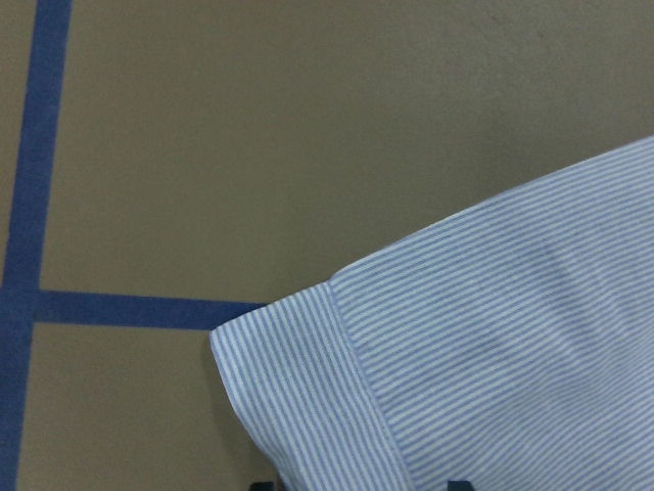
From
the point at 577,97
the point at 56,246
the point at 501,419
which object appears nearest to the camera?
the point at 56,246

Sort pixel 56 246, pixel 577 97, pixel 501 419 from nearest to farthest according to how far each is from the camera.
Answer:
1. pixel 56 246
2. pixel 501 419
3. pixel 577 97

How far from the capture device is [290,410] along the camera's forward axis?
0.152 m

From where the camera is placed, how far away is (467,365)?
6.57 inches

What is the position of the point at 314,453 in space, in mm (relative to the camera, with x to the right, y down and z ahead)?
(-4, 65, 151)

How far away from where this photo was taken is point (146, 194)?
153mm

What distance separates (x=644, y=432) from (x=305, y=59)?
197 mm

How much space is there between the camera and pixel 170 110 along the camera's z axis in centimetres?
15.6

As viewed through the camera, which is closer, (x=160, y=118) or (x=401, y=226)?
(x=160, y=118)

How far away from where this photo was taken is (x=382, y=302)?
16.7 cm

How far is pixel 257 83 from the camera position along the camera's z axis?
6.47 inches

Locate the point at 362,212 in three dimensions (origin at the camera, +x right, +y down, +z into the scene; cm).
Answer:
(1.3, -1.3, 17.2)

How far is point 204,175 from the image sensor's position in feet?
0.518

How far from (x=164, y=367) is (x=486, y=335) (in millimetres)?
111

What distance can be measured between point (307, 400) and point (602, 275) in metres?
0.131

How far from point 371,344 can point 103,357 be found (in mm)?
85

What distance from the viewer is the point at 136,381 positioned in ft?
0.488

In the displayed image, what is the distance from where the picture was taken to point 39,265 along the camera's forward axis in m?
0.144

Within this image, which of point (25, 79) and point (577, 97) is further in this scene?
point (577, 97)

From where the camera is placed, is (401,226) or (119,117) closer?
(119,117)

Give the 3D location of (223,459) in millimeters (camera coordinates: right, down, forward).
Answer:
(-34, 69, 154)

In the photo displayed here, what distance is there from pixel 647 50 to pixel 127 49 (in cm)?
21.8

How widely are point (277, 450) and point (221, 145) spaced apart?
0.101 metres
